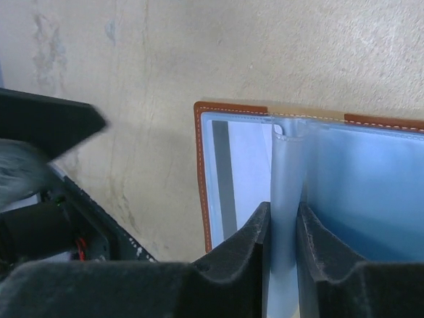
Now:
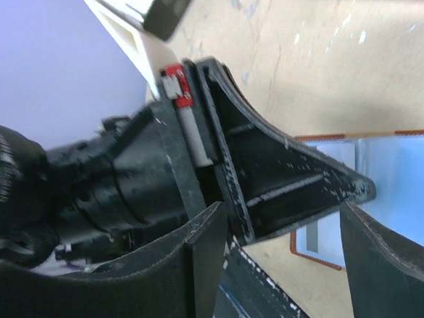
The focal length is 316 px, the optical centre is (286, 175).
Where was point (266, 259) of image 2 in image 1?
hidden
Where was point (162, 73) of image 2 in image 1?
moved
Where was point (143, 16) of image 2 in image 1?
out of view
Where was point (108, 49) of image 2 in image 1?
out of view
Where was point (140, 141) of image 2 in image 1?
out of view
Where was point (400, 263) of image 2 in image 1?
on the gripper
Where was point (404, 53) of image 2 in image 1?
out of view
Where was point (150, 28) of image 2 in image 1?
out of view
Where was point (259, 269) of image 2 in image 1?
hidden
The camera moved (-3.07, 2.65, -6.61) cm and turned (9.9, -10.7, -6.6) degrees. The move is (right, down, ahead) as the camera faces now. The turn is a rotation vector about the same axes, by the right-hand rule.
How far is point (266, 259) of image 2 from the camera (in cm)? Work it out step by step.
Same point in image 1: hidden, so can't triangulate
Depth by eye: about 32.1 cm
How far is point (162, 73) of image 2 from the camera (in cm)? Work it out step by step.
Same point in image 1: it moved, so can't triangulate
Depth by eye: about 14.9 cm
